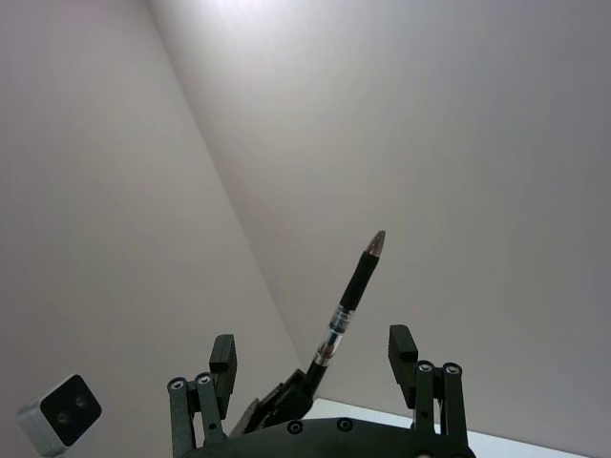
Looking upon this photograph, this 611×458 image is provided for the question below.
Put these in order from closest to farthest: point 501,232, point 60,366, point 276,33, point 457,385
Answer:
point 457,385, point 501,232, point 276,33, point 60,366

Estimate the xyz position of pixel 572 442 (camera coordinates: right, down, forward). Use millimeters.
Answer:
(333, 264, 462)

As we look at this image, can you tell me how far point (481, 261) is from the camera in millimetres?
477

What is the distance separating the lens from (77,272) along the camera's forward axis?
0.779 m

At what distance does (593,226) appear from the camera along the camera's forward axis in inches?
14.34

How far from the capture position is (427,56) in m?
0.439

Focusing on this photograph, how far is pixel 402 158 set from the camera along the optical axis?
520mm

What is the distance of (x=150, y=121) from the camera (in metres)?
0.945

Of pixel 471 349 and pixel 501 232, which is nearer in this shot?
pixel 501 232

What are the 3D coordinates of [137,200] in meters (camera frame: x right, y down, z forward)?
(-0.390, -0.067, 0.884)

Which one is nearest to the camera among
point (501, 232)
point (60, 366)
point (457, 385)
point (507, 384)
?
point (457, 385)

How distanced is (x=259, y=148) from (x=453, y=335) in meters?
0.530

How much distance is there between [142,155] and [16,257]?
0.344 meters

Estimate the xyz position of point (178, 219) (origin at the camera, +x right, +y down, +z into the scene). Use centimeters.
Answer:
(-30.9, -2.3, 92.6)

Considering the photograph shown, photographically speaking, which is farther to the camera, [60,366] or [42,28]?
[42,28]

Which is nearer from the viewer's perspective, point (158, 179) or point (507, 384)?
point (507, 384)

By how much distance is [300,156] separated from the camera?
2.317 feet

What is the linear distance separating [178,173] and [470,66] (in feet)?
2.448

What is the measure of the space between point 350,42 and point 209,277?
2.089ft

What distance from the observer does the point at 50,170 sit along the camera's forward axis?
794 mm

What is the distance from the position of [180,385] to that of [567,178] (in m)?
0.396

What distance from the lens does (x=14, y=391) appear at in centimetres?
67.4

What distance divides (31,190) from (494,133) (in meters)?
0.849
